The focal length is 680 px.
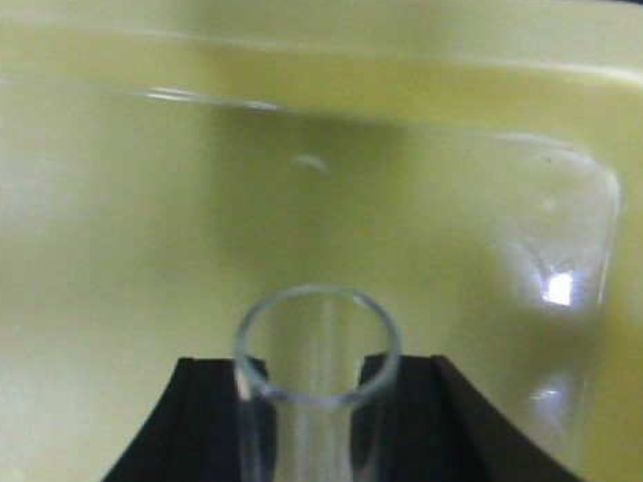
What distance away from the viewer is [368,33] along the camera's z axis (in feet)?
0.441

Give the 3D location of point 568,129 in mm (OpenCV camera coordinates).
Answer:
(53, -24, 149)

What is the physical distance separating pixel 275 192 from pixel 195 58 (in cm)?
4.0

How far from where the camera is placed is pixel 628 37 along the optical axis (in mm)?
126

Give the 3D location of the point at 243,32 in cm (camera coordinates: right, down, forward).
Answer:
(-1.6, -4.3, 13.9)

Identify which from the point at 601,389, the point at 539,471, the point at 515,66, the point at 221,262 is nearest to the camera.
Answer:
the point at 539,471

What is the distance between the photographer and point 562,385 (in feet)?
0.525

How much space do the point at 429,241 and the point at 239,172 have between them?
0.051m

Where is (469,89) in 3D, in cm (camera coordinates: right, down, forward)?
(3.1, -3.1, 14.2)

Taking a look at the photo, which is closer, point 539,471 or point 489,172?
point 539,471

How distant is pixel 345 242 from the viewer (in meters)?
0.170

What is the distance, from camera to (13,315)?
0.621 feet

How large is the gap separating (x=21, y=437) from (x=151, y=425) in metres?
0.120

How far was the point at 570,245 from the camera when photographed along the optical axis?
0.516 ft

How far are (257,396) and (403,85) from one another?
3.06 inches

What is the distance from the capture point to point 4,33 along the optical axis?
0.155 metres

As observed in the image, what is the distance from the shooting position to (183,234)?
17.9 cm

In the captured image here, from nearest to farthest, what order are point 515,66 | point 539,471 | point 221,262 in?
1. point 539,471
2. point 515,66
3. point 221,262

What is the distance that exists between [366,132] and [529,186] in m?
0.040

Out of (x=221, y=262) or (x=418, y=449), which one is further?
(x=221, y=262)

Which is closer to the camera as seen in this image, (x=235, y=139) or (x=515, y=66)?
(x=515, y=66)

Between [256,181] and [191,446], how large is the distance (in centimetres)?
9.5

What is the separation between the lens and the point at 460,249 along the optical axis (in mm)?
164
